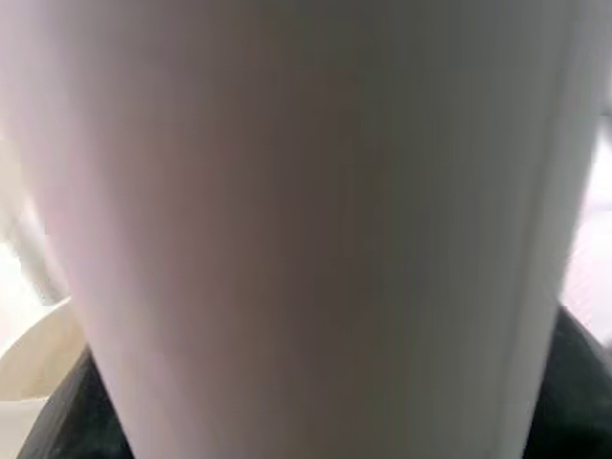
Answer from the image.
Between the leg near [288, 176] and point [82, 450], the distance is 3.7 cm.
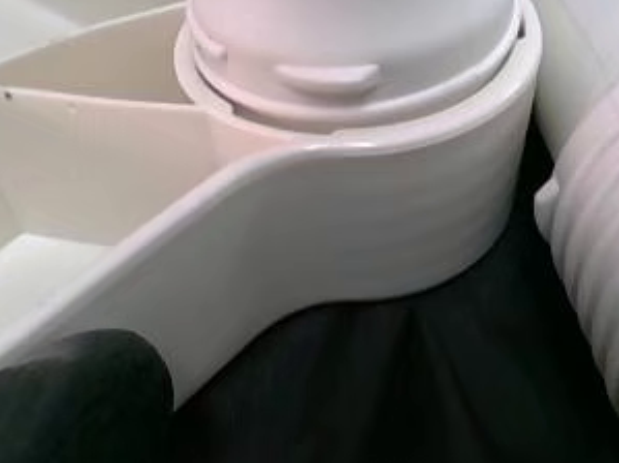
Between point [390, 65] and point [203, 433], the distance is 5.2 cm.
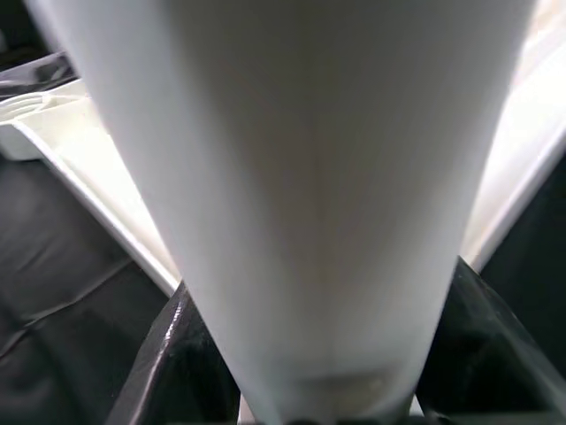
Between the white leg near [301, 194] and point [279, 206], the distance is 0.4 cm.
